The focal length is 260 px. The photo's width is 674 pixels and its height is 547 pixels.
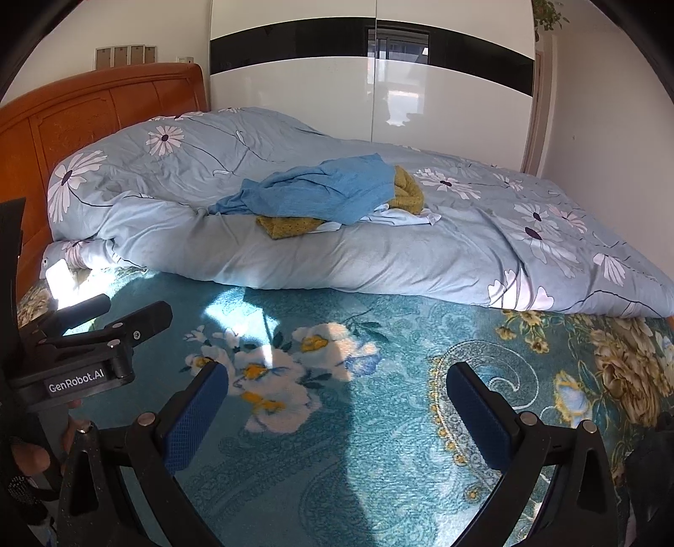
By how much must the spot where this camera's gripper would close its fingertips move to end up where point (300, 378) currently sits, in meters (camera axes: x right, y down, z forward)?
(-0.037, 0.055, 0.126)

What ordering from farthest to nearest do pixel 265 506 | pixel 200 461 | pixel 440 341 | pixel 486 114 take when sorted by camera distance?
pixel 486 114, pixel 440 341, pixel 200 461, pixel 265 506

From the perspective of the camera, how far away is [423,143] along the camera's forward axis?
4.284ft

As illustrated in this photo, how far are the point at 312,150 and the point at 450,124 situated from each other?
35.85 inches

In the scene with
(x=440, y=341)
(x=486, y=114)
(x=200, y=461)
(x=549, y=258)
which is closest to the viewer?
(x=200, y=461)

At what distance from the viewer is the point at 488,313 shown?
320 millimetres

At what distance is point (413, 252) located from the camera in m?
0.350

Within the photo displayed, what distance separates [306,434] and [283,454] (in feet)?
0.093

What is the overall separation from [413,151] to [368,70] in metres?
0.657

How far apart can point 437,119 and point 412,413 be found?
61.80 inches

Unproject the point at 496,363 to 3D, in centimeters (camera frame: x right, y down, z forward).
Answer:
(18.9, 8.7, 25.6)

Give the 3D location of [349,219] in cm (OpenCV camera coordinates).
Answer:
(2.0, -10.4, 37.1)

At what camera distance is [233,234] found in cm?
37.3

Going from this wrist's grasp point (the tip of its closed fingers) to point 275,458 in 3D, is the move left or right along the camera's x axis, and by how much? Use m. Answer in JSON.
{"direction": "left", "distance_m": 0.054}

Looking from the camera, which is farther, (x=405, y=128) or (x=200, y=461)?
(x=405, y=128)

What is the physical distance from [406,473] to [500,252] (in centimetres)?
35.4

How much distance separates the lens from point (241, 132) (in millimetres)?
824

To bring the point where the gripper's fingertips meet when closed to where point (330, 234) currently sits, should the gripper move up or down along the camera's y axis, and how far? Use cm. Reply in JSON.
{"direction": "up", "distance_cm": 11.6}

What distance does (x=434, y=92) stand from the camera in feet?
3.560

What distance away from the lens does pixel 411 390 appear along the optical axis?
9.47 inches

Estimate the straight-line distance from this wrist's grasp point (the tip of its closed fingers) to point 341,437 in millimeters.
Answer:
123

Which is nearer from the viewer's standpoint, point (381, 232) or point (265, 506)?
point (265, 506)

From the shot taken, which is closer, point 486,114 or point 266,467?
point 266,467

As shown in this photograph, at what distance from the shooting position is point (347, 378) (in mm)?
254

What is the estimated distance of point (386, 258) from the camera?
0.338 metres

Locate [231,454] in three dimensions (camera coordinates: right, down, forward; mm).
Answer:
(-96, 150, 187)

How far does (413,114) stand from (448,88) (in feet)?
0.944
